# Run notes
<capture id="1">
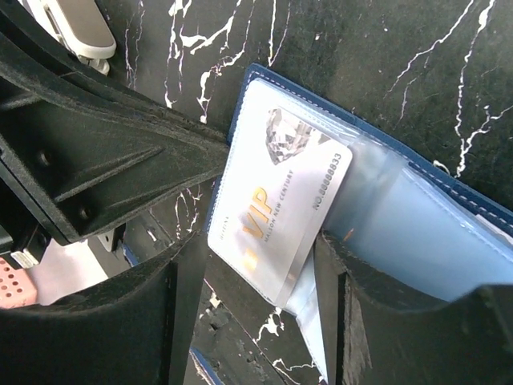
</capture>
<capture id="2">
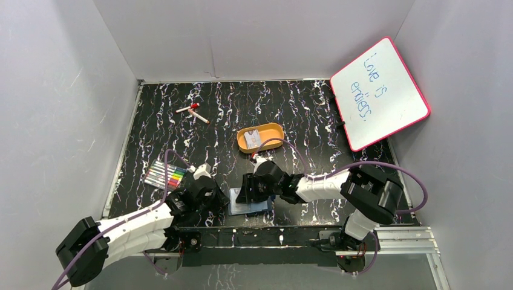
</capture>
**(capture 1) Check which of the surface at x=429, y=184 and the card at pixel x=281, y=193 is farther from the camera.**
the card at pixel x=281, y=193

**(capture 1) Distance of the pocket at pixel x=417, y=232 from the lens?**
about 11.1 cm

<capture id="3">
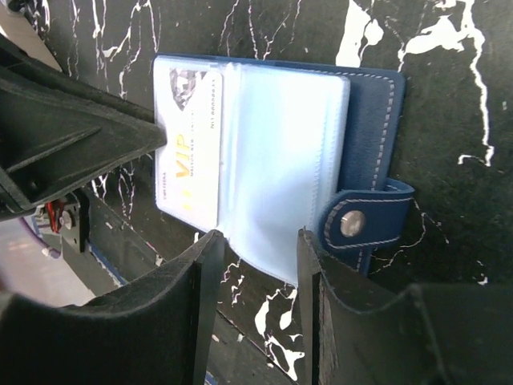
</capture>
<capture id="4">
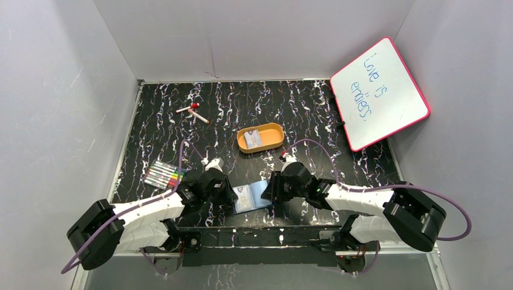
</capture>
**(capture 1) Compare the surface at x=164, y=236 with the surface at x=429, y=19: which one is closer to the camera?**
the surface at x=429, y=19

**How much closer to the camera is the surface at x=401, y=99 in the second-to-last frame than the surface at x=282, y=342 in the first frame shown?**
6.2 cm

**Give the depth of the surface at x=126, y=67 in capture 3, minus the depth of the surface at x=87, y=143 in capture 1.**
10.0 cm

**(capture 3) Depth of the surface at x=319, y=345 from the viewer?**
about 8.0 cm

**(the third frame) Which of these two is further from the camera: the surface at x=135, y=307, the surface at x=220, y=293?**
the surface at x=220, y=293

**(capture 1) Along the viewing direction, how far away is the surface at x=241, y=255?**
about 16.5 cm

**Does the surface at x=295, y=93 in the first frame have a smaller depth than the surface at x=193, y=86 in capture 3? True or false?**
true

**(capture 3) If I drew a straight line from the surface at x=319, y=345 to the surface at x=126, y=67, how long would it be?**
about 23.3 cm

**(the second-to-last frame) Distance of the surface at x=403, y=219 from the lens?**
about 13.4 cm

